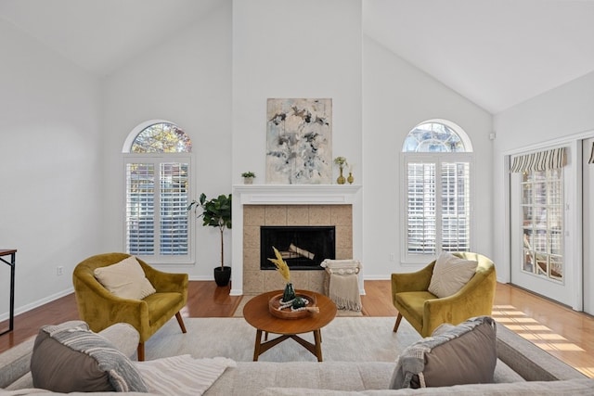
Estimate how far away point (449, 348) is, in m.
1.07
